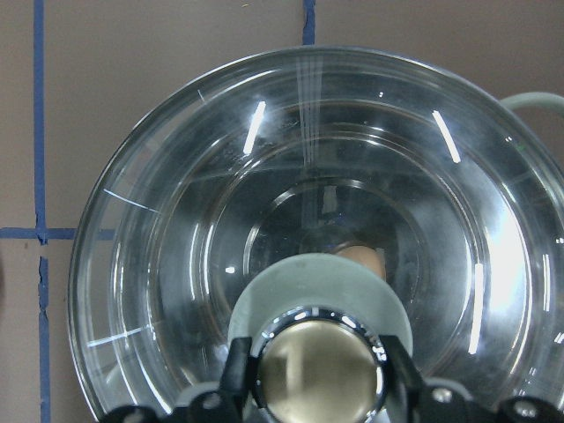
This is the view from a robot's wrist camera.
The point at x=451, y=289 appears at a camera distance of 26.5 centimetres.
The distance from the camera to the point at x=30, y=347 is 37.2 centimetres.
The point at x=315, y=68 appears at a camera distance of 19.7 centimetres.
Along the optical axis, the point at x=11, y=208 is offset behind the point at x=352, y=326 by 23.5 centimetres.
